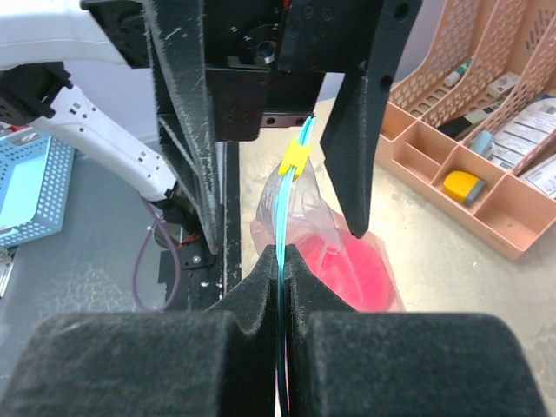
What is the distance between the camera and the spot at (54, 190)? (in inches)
30 in.
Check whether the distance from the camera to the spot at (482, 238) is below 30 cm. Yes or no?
No.
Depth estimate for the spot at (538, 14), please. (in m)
0.55 m.
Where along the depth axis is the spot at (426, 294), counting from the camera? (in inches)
20 in.
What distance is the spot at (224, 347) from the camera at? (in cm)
4 cm.
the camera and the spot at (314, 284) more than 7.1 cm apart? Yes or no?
Yes.
